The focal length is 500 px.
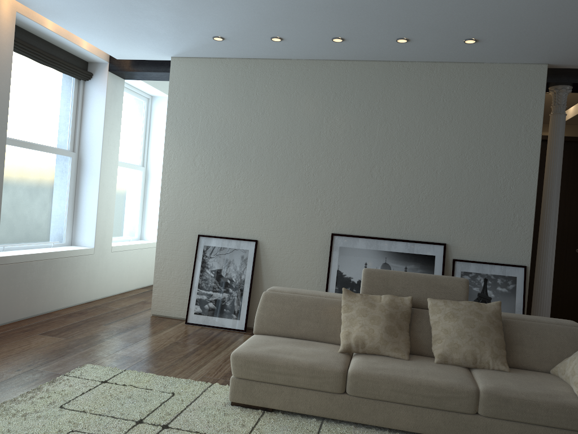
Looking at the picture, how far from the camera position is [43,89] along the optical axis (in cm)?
570

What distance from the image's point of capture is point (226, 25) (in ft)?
15.2

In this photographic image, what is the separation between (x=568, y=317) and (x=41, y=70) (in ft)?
26.3

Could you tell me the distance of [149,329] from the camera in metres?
5.18

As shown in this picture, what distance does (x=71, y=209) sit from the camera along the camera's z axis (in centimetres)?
630

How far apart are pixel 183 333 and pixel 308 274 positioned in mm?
1448

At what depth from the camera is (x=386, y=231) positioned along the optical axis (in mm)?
5265

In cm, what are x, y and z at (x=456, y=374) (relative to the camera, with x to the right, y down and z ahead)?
(106, 100, 317)

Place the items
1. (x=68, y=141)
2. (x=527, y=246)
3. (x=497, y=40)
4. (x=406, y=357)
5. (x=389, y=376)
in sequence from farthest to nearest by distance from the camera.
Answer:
(x=68, y=141)
(x=527, y=246)
(x=497, y=40)
(x=406, y=357)
(x=389, y=376)

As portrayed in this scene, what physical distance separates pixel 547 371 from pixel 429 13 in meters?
2.81

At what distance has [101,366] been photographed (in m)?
3.87

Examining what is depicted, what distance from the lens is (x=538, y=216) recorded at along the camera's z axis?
7.75 m

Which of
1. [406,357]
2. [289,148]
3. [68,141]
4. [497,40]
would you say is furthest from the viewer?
[68,141]

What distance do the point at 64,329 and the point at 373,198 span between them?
3385mm

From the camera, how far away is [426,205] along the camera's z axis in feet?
17.0

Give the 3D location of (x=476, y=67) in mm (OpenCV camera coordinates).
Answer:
(1909, -1518, 5091)

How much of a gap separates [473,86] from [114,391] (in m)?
4.31

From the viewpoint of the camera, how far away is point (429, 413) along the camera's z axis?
304cm

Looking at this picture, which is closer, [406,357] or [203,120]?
[406,357]

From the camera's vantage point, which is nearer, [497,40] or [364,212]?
[497,40]

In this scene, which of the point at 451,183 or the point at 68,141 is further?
the point at 68,141

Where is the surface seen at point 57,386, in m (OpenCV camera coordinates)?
(-1.57, 1.15, 3.40)

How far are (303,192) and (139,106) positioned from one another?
371cm
